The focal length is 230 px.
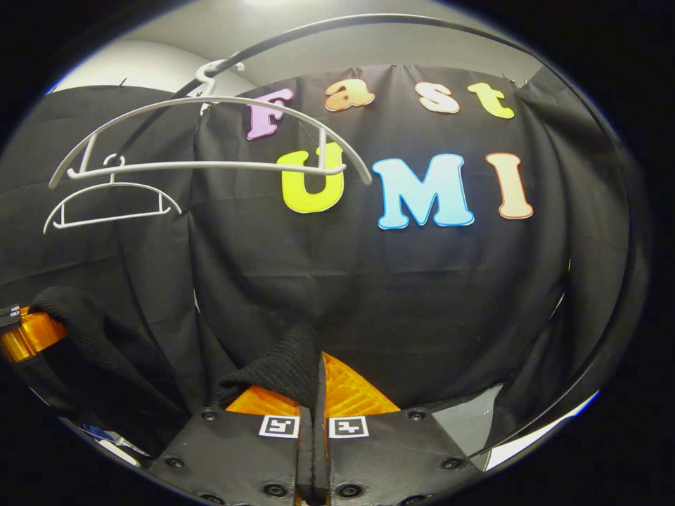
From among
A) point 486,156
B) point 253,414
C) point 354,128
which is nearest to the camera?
point 253,414

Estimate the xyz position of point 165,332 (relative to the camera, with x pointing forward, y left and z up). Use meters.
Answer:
(0.651, 0.678, -0.360)

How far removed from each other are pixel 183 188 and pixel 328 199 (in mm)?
728

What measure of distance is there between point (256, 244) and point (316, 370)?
75.8 cm

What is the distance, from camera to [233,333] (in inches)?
31.99

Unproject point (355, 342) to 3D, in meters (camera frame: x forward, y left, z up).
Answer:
(0.733, -0.069, -0.355)

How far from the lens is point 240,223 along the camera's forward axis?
2.698 feet

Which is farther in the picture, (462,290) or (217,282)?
(217,282)

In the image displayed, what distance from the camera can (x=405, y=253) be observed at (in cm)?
70.2

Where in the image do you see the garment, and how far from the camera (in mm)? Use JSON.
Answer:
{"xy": [284, 365], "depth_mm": 102}

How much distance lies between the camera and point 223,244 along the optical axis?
32.61 inches

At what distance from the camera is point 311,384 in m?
0.09

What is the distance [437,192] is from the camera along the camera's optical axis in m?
0.68

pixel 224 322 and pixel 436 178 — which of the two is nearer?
pixel 436 178

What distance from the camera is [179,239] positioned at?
80.9 cm

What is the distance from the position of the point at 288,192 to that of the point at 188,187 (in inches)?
22.58

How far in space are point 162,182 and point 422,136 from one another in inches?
44.28

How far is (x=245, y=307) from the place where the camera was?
2.612 ft
